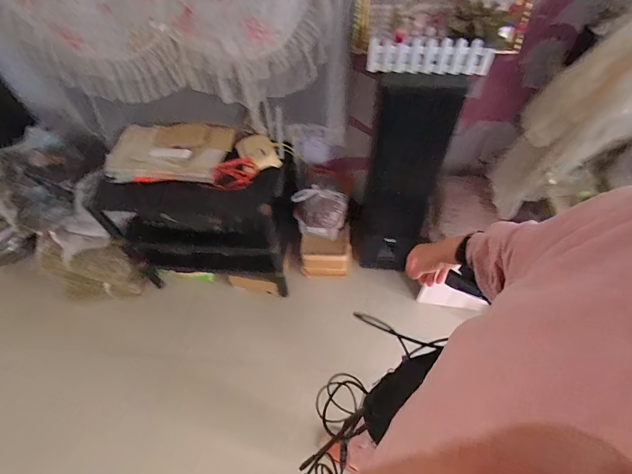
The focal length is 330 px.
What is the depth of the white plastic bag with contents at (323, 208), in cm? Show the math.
Edges: (291, 200), (348, 200)
Actual size ≈ 23.7 cm
Apparent size = 348 - 291 = 57 px
Distance = focal length * actual size / apparent size = 330 * 23.7 / 57 = 137.2 cm
